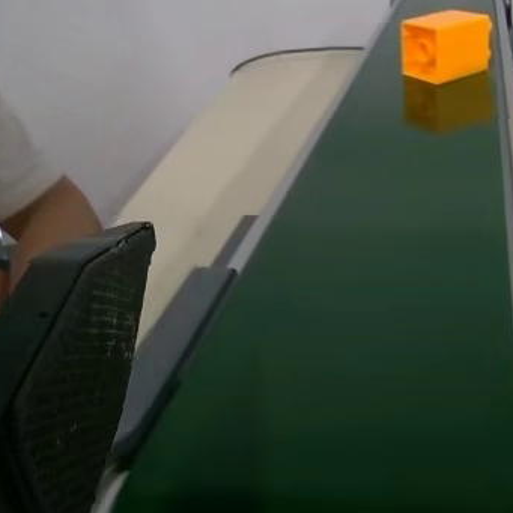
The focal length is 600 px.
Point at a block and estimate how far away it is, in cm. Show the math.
Location: (446, 47)
Edge pixels: (402, 46), (489, 46)
Size in pixels = 489 - 402 = 87 px
Real size ≈ 4.8 cm
Distance = focal length × real size / size in pixels = 600 × 4.8 / 87 = 33.1 cm
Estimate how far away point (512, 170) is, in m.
0.222
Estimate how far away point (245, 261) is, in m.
0.183
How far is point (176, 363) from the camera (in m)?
0.141
